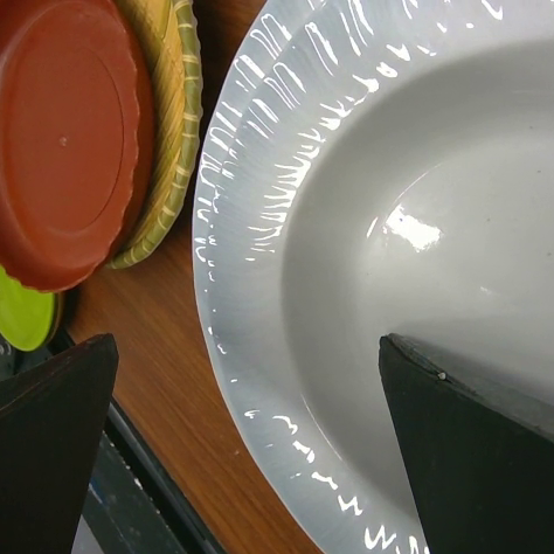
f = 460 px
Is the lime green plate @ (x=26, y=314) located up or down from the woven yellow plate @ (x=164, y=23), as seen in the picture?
down
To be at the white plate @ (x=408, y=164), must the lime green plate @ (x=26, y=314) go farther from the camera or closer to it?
closer
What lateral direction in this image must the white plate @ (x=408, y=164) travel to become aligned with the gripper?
left
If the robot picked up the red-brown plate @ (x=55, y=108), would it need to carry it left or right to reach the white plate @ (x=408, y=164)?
right
